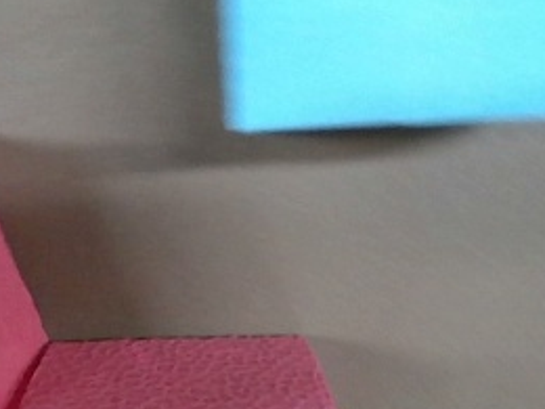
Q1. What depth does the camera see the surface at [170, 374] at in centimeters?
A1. 16.2 centimeters

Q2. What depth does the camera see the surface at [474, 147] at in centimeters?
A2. 19.2 centimeters

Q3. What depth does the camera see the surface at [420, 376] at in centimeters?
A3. 19.6 centimeters

